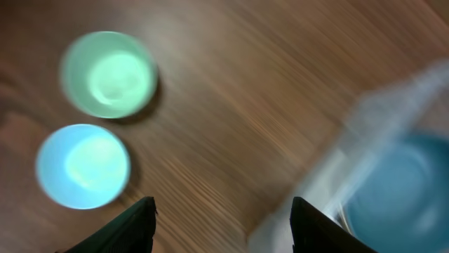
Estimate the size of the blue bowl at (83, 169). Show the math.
Actual span ≈ 12.0 cm
Opposite edges: (83, 124), (83, 209)
Span in pixels = 209 - 124 = 85 px
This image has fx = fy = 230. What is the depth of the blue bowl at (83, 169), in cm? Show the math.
Depth = focal length * actual span / span in pixels = 230 * 12.0 / 85 = 32.5 cm
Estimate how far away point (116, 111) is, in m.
0.35
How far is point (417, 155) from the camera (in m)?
0.38
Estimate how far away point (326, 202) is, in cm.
39.5
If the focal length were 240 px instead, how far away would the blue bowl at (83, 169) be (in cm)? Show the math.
Depth = focal length * actual span / span in pixels = 240 * 12.0 / 85 = 33.9 cm
